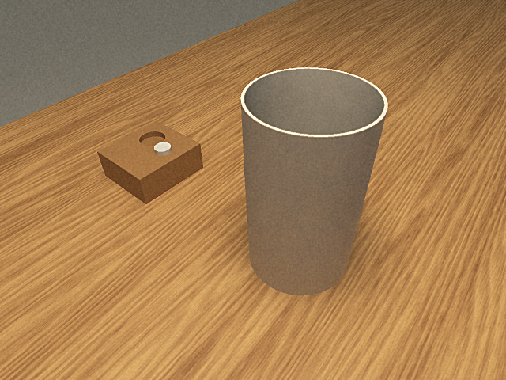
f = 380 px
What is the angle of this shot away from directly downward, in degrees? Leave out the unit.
49

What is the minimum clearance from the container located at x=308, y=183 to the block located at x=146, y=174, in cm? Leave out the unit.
14.8

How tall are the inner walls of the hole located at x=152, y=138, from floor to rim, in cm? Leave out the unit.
0.9

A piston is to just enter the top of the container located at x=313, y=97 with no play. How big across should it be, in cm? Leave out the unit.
11.5

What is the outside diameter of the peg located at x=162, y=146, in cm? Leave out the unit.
2.3

